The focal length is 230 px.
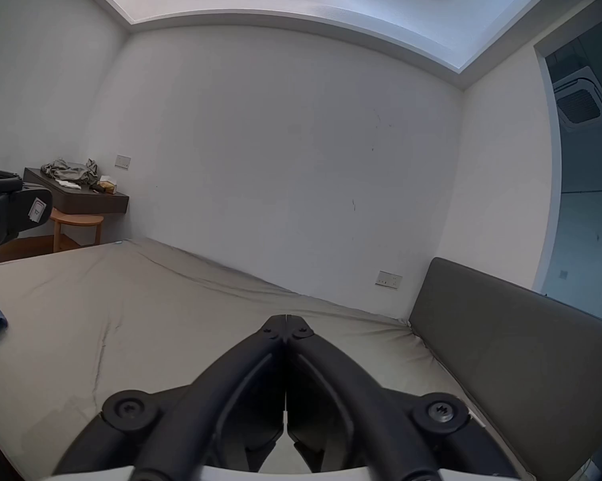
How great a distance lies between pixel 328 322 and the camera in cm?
116.5

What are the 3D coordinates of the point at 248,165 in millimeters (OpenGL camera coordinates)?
(-340, 481, -1375)

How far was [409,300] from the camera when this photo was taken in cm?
146.5

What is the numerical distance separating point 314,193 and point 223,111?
2.787 ft

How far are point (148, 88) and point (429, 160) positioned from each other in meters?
2.270

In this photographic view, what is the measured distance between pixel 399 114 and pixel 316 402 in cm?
168.8

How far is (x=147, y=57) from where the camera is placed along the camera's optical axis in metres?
1.236

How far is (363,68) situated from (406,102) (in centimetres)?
39.6

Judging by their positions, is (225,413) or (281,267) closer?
(225,413)

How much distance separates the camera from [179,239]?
4.744 ft

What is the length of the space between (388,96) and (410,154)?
442mm

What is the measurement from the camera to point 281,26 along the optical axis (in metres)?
1.193

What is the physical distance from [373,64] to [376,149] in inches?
26.97

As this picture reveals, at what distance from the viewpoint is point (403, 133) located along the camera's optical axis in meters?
1.329

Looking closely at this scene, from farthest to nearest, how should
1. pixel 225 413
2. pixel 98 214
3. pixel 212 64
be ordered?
pixel 212 64
pixel 98 214
pixel 225 413

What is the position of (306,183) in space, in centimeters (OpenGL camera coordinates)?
(3.4, 35.6, -138.4)

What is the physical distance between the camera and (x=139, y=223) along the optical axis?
4.720 feet

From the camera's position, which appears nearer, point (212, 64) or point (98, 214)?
point (98, 214)

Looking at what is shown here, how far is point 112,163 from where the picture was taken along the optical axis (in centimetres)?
137.3

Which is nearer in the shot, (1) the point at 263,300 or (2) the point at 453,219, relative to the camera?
(1) the point at 263,300

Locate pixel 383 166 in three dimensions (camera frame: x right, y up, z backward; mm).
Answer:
(540, 473, -1362)

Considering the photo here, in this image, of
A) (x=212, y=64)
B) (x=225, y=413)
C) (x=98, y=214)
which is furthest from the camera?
(x=212, y=64)

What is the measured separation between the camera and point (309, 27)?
115.9 centimetres
